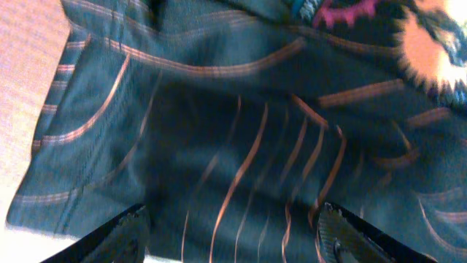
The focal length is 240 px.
What up/down adjustment of the end effector, in its own frame, centers it on the fabric located at <236, 112>?

3.7 cm up

Sideways, where's the fabric located at <236, 112> compared to the fingertips?

0.1 cm to the right

How far must the end effector move forward until its tips are level with the fabric located at <236, 112>?

approximately 1.7 cm

